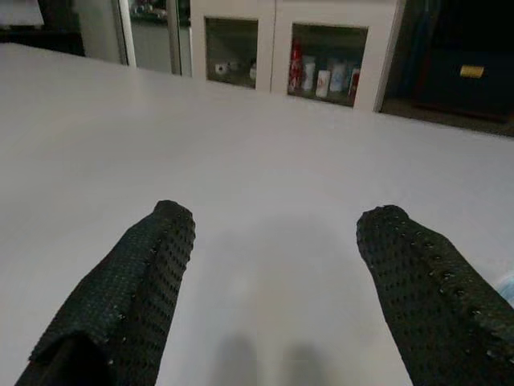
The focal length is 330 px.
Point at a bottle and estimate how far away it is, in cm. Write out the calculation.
Location: (295, 70)
Endpoints: (294, 91), (298, 40)
Size in pixels = √((298 − 294)² + (91 − 40)²) = 51 px
Physical size ≈ 16.1 cm
Distance = focal length × physical size ÷ size in pixels = 330 × 16.1 ÷ 51 = 104.2 cm
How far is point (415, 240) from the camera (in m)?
0.076
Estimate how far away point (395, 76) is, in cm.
98.2
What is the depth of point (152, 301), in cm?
6.9
